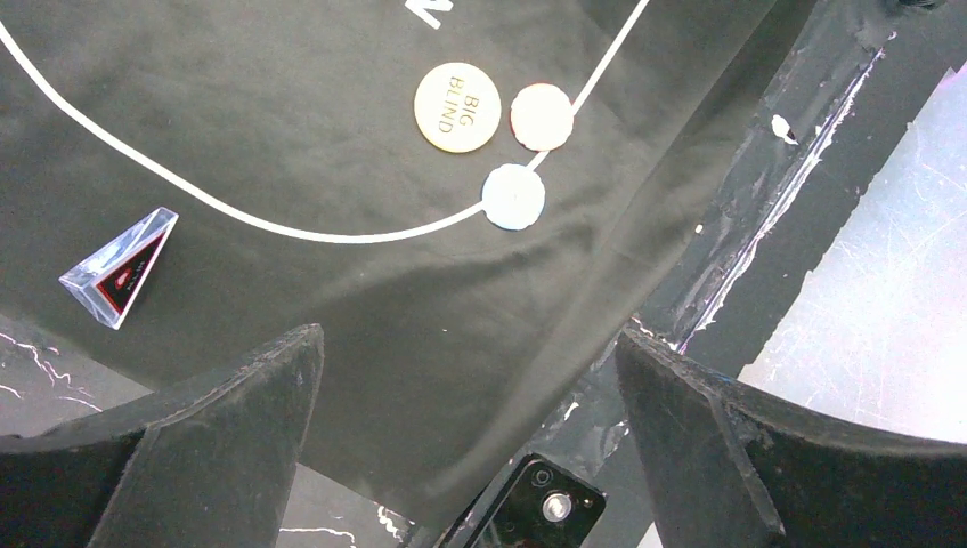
how far till the fingertips are even with the white poker chip at pixel 542,111
Roughly is fine.
19 centimetres
How much do the fingers need to go left or right to get in line with the white poker chip at pixel 542,111? Roughly is fine.
4 centimetres to the right
If the jaws kept going straight ahead, would they pass within 5 centimetres of the yellow button at pixel 457,96?
yep
How far does the camera sit from the yellow button at pixel 457,96? Roughly is fine.
29 centimetres
